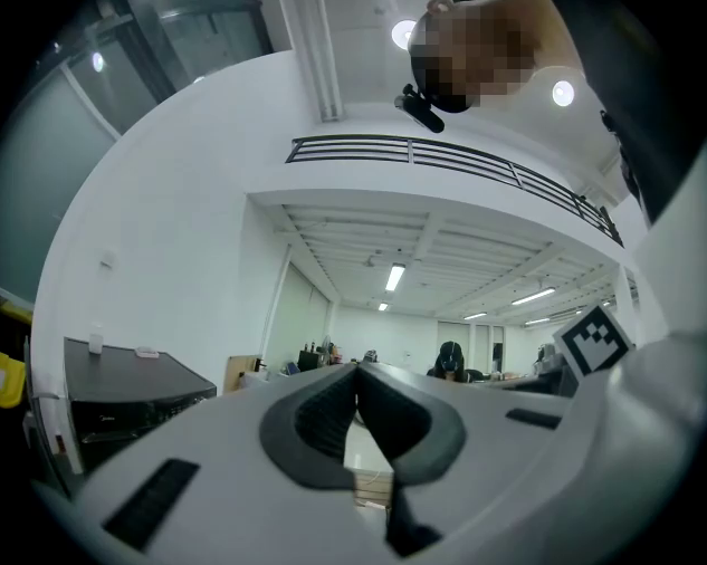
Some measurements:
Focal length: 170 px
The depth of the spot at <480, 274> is 265.9 cm.
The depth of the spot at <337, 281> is 441.4 cm.
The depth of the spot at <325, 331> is 529.5 cm.
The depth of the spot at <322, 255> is 305.4 cm.
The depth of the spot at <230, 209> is 126.3 cm.
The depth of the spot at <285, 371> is 260.7 cm.
